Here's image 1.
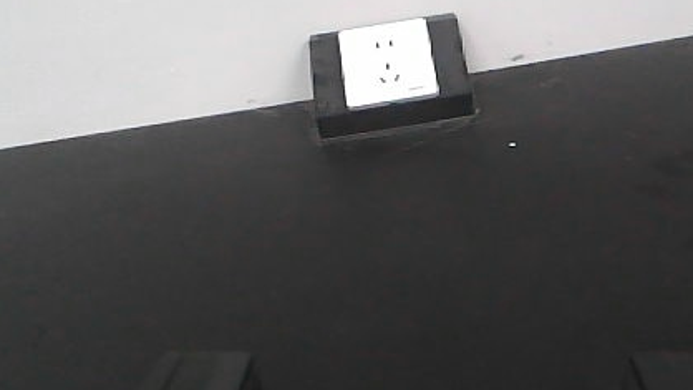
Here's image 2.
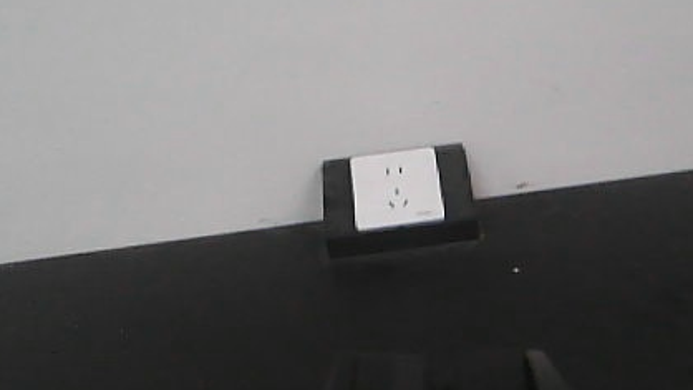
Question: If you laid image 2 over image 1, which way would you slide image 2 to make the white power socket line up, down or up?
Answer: up

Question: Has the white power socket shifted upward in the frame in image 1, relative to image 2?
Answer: yes

